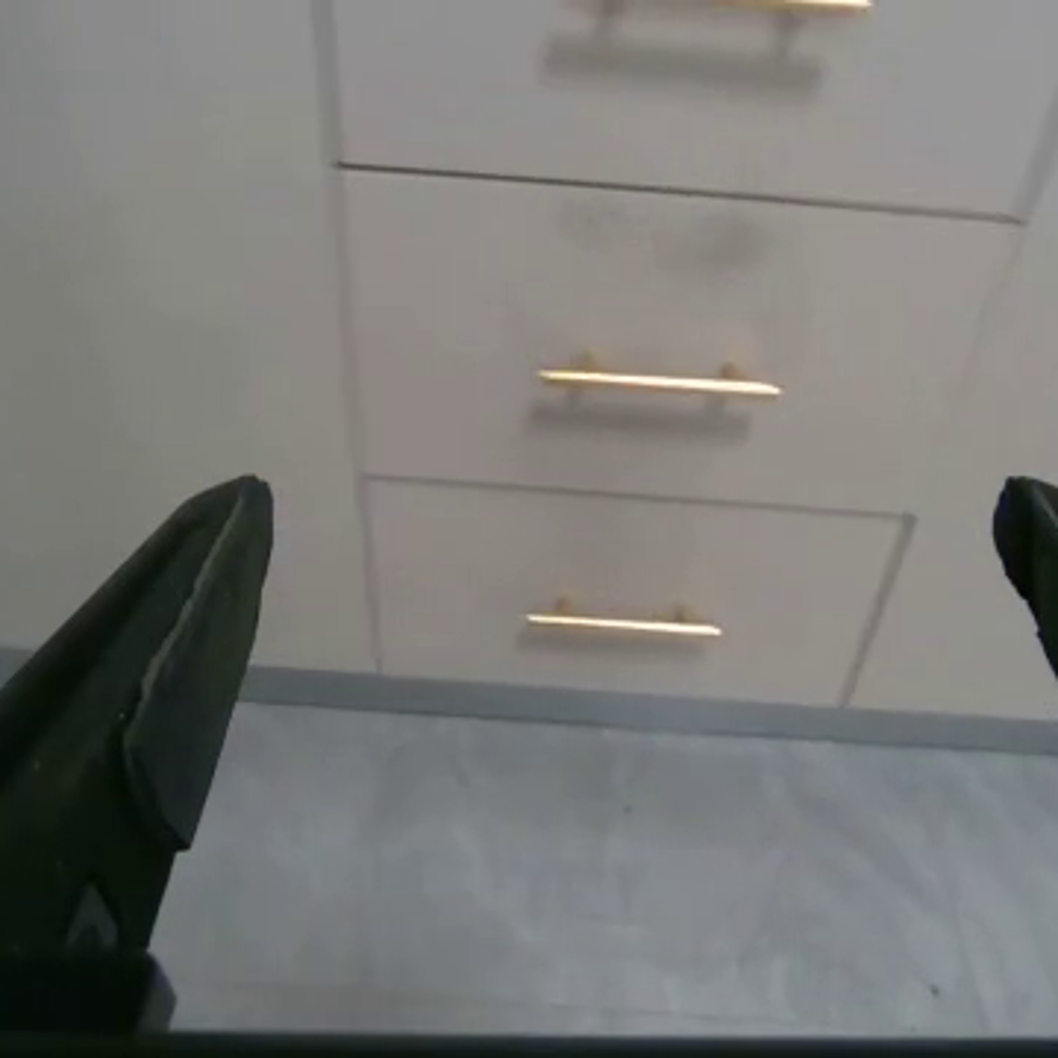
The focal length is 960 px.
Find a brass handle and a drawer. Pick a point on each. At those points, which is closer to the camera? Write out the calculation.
Brass handle: pixel (583, 377), depth ~ 59.3 cm
Drawer: pixel (498, 556), depth ~ 69.8 cm
Compare the depths: 59.3 < 69.8
Answer: brass handle
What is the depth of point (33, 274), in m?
0.579
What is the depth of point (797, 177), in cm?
52.0
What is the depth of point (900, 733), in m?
0.863
